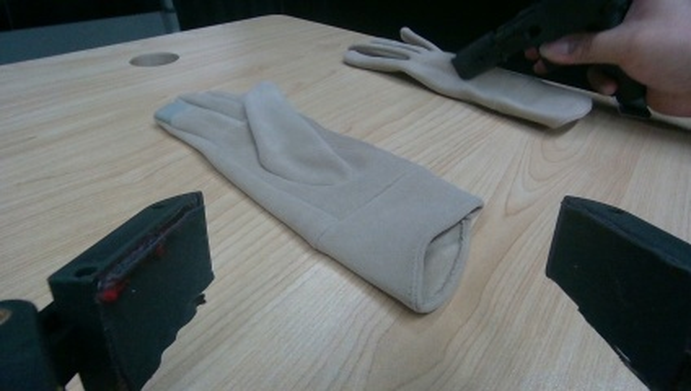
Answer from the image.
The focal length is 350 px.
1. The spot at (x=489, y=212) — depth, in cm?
It's about 19.9 cm away.
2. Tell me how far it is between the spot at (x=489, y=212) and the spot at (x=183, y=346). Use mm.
About 165 mm apart.
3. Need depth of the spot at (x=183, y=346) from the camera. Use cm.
About 13.1 cm.
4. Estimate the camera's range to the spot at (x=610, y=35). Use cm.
The camera is 25.2 cm from the spot at (x=610, y=35).
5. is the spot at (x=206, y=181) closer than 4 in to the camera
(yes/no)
No.
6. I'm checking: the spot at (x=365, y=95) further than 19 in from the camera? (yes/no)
No.
